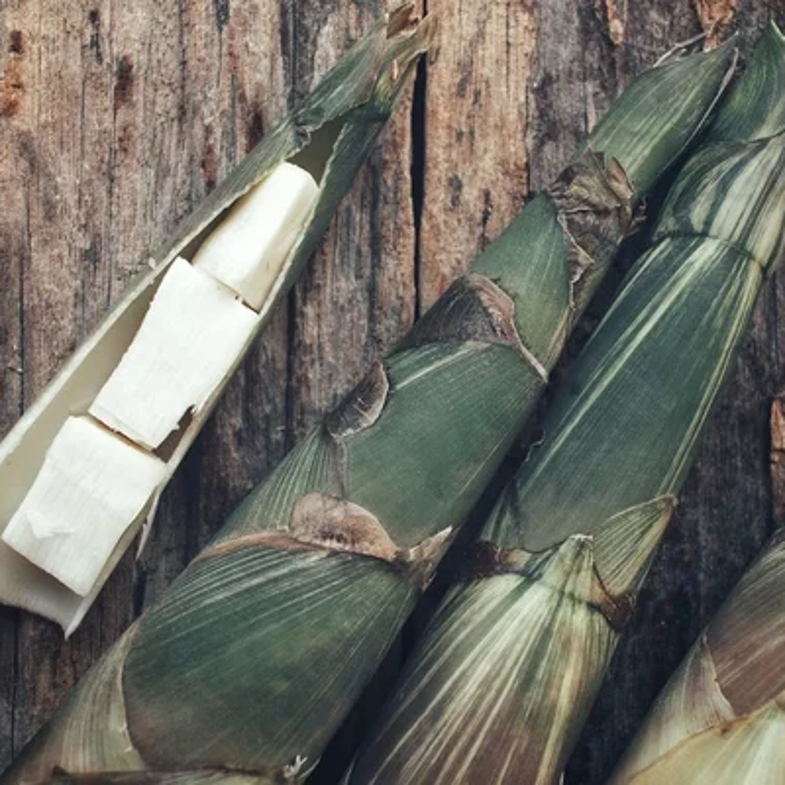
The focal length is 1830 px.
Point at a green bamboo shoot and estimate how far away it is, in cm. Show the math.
Pixel: (371, 491)
Edge pixels: (36, 780), (725, 50)
Span in the image = √((725 - 36)² + (780 - 50)²) = 1004 px
True span ≈ 26.0 cm
Distance = focal length · true span / span in the image = 1830 · 26.0 / 1004 = 47.4 cm
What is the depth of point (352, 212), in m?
0.529
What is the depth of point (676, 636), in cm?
52.1
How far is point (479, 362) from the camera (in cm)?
48.2
